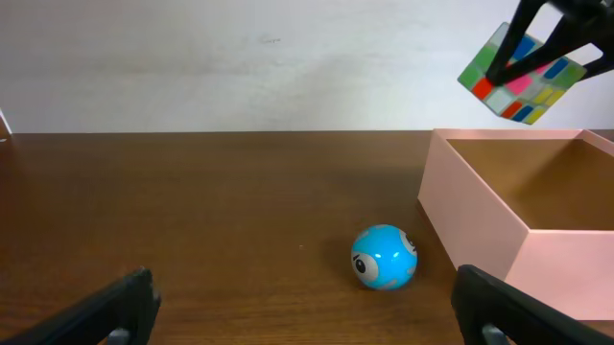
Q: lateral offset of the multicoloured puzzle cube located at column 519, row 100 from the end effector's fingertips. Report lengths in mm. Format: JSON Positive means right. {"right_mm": 172}
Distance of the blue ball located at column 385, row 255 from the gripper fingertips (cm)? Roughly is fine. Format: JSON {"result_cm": 19}
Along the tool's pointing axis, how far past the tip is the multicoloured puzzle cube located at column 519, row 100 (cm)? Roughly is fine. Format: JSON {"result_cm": 18}
